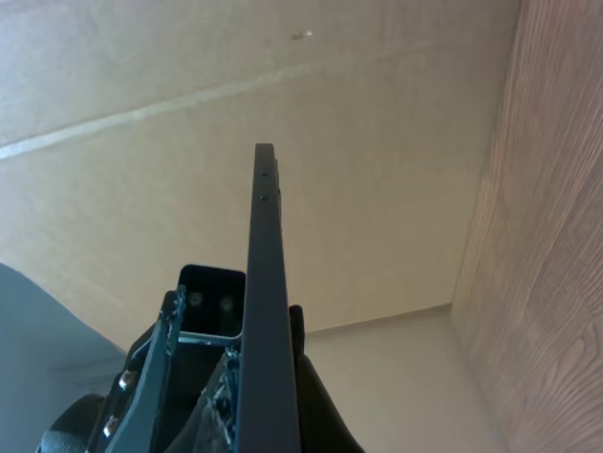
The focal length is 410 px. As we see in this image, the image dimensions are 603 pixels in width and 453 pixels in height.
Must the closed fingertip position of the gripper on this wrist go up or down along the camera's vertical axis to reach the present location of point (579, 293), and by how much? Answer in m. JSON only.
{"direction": "down", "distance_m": 0.040}

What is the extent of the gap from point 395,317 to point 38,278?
78.5 centimetres

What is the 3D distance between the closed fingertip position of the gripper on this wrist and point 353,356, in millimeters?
950

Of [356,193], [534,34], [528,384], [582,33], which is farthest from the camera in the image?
[528,384]

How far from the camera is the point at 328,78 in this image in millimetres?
467

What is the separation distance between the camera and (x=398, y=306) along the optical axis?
937 millimetres

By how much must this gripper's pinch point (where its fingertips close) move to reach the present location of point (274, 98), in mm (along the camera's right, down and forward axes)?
(-26, -184, 380)

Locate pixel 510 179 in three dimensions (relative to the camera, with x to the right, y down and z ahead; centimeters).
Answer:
(27.6, -6.2, 55.2)

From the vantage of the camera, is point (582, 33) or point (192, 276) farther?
point (582, 33)

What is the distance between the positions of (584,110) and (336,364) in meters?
0.77

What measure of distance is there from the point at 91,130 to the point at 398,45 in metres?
0.36

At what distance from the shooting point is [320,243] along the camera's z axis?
2.309ft

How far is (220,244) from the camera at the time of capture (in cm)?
66.5

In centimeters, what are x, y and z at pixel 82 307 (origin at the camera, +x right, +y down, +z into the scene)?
(-41.4, 15.3, 74.6)

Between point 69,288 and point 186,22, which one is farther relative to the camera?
point 69,288

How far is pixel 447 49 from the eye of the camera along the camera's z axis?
462mm

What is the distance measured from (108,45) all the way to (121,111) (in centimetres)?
7.7

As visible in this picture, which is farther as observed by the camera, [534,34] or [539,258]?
[539,258]

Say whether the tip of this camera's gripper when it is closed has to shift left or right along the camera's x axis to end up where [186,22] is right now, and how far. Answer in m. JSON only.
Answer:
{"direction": "left", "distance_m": 0.108}

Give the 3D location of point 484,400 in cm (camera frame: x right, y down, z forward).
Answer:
(39.6, 37.8, 90.4)

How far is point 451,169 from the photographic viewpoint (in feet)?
2.01

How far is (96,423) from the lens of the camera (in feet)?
0.71

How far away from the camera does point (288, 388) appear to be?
0.07m

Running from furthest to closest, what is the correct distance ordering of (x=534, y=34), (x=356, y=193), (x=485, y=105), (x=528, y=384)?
(x=528, y=384) → (x=356, y=193) → (x=485, y=105) → (x=534, y=34)

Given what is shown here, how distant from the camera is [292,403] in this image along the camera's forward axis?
6.6 cm

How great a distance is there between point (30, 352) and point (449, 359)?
2431mm

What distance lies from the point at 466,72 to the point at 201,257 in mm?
475
